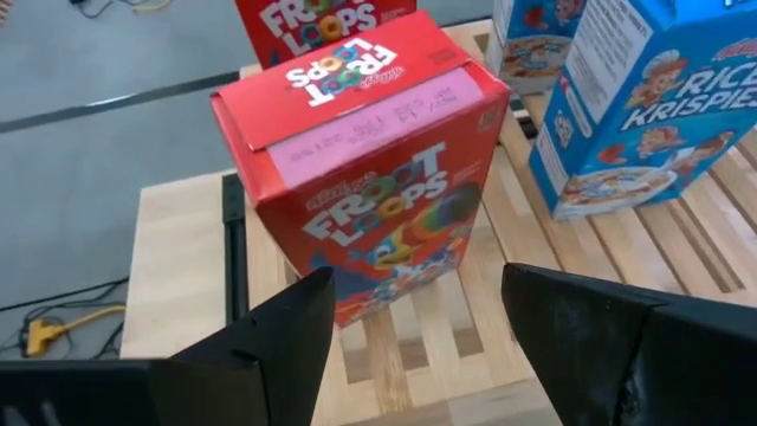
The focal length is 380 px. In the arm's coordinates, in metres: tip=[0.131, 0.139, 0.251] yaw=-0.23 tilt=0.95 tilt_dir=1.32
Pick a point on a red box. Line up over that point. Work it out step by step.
Red box: at (367, 178)
Spot straight below the gripper: (398, 363)
Gap right in the picture ≈ -0.015 m
Gap up in the picture ≈ 0.018 m
Picture right, in the arm's axes = (cos(yaw), sin(yaw)) = (cos(-0.23), sin(-0.23)) = (0.974, -0.228)
Picture up, in the arm's axes = (-sin(yaw), cos(yaw)) = (0.228, 0.974)
Move = gap right × picture right + gap up × picture up = -0.015 × (0.974, -0.228) + 0.018 × (0.228, 0.974) = (-0.011, 0.021) m
Target = tip + move = (0.131, 0.139) + (-0.011, 0.021) = (0.120, 0.160) m
Length of the move = √((-0.011)² + 0.021²) = 0.024 m
Lined up before the move (within 0.02 m)? 0.024 ≥ 0.02, so no
